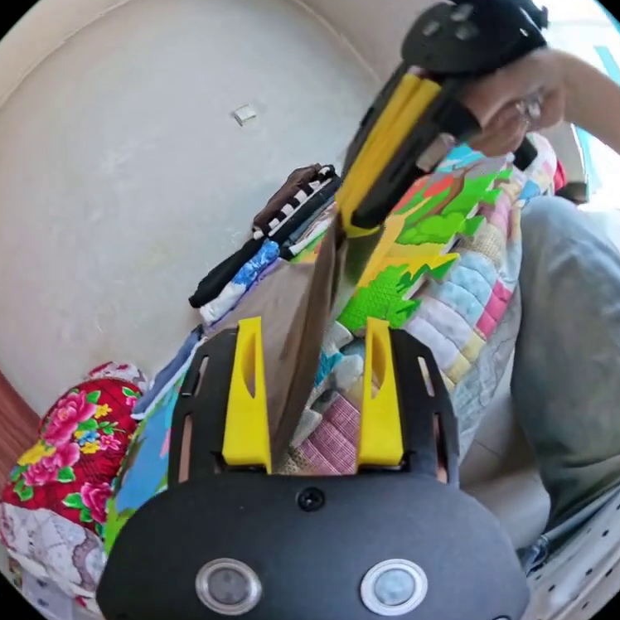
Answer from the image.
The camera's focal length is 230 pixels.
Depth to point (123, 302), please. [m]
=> Around 1.052 m.
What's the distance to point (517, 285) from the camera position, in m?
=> Around 0.278 m.
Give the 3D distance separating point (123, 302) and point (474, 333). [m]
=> Around 1.486 m.
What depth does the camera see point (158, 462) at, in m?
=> Around 0.395 m.
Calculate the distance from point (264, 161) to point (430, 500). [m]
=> Around 1.511 m.
